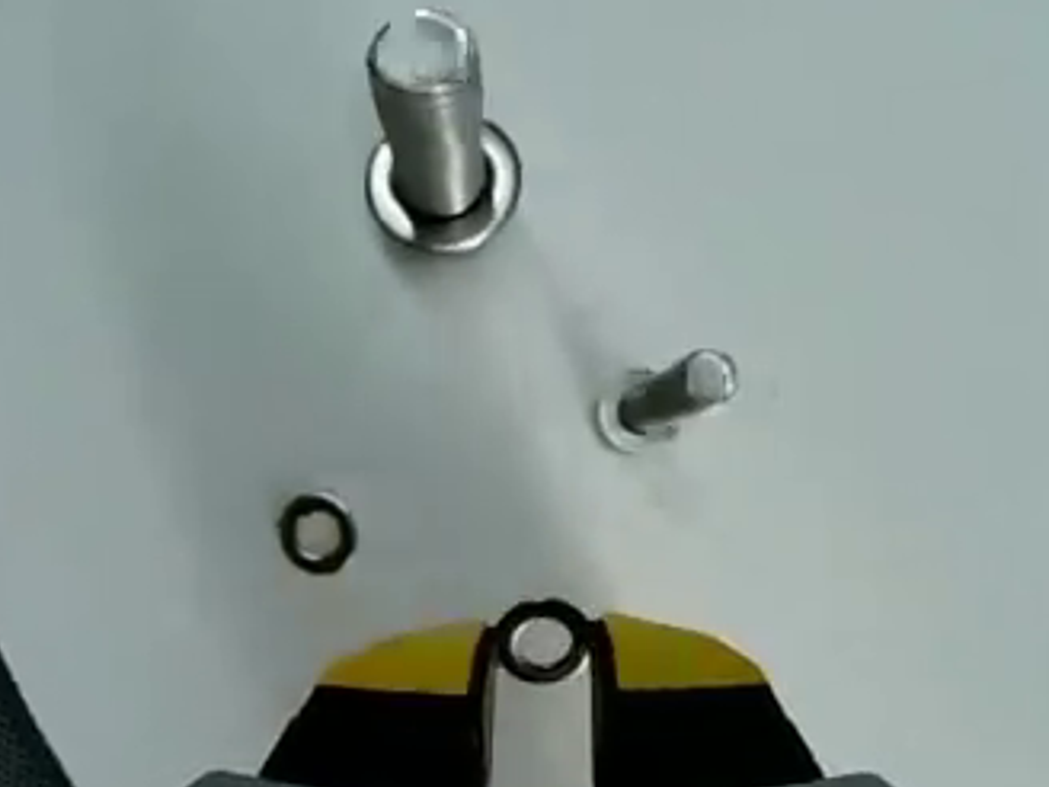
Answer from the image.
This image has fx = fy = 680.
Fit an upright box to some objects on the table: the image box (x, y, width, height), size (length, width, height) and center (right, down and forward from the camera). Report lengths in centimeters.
small metal bolt: [598, 349, 141, 102], [1.4, 1.2, 5.9], [2.5, 0.3, 13.1] cm

